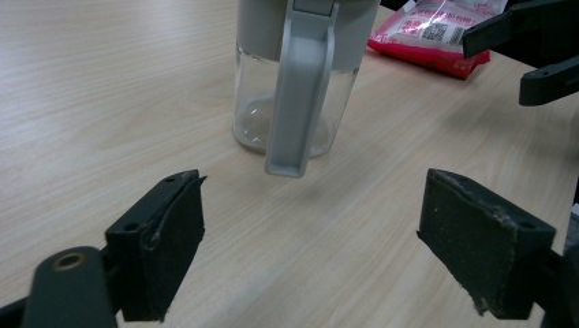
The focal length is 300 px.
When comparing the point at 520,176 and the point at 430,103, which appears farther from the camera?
the point at 430,103

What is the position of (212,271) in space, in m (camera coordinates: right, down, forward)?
(-0.036, 0.050, 0.139)

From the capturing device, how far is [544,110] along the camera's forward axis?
1.090 feet

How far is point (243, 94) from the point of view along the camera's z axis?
0.597 feet

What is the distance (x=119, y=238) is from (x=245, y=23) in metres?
0.134

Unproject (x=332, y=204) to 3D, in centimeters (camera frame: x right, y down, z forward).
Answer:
(2.6, 2.5, 18.2)

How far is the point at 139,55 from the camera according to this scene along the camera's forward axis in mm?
271

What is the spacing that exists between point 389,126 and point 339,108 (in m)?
0.082

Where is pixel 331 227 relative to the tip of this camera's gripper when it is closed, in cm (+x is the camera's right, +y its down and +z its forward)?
(1.4, 2.9, 5.6)

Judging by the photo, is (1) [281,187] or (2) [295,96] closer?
(2) [295,96]

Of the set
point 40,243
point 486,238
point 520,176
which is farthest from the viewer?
point 520,176

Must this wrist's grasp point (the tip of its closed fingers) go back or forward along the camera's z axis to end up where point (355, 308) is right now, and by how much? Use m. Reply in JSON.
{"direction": "forward", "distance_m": 0.025}

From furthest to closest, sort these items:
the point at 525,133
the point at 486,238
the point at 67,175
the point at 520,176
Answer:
the point at 525,133, the point at 520,176, the point at 67,175, the point at 486,238

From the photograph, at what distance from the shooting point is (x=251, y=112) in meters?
0.185

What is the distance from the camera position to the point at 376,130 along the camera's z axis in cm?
24.7

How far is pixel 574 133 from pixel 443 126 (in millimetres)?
156

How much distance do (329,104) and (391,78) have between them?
0.569 ft

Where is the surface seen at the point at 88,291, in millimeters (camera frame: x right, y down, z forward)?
(-35, 22, 51)

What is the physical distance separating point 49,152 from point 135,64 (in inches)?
4.60

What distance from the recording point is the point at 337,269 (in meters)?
0.151

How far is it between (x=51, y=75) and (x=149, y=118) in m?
0.092

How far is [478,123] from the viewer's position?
0.939 ft

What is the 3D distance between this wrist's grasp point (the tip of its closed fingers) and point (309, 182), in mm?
78

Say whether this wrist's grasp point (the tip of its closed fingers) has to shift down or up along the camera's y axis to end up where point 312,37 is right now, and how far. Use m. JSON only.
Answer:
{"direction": "up", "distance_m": 0.066}

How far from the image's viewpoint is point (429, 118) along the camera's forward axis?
278 mm

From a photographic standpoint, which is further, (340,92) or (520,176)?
(520,176)

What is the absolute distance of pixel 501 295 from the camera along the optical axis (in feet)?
0.209
